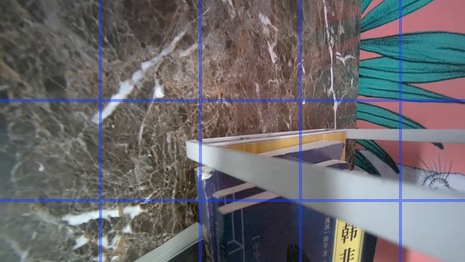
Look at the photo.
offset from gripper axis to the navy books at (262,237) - 11 millimetres to the right, 5 millimetres up
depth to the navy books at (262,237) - 98 millimetres
